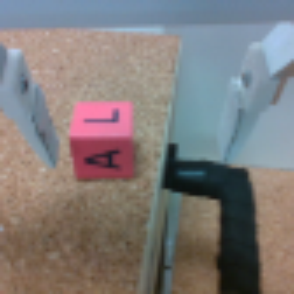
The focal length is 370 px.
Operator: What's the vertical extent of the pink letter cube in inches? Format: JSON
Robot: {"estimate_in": 1.5}
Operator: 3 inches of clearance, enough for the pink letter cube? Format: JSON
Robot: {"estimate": true}
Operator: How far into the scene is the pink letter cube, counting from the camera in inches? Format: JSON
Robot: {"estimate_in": 8.1}
